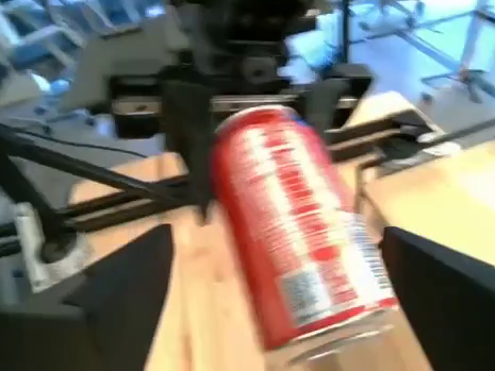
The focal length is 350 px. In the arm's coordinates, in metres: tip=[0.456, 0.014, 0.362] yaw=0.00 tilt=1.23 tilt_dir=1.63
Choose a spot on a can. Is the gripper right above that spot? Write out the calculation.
Can: pixel (295, 238)
Where the gripper would land: (299, 305)
Gap right in the picture ≈ 0.002 m
Gap up in the picture ≈ 0.025 m
Picture right, in the arm's axes = (cos(yaw), sin(yaw)) = (cos(0.00), sin(0.00)) = (1.000, 0.000)
Picture up, in the arm's axes = (-sin(yaw), cos(yaw)) = (0.000, 1.000)
Move = gap right × picture right + gap up × picture up = 0.002 × (1.000, 0.000) + 0.025 × (0.000, 1.000) = (0.002, 0.025) m
New position = tip + move = (0.456, 0.014) + (0.002, 0.025) = (0.458, 0.039) m
Distance to move = √(0.002² + 0.025²) = 0.025 m
Lined up (within 0.02 m)? 0.025 ≥ 0.02, so no
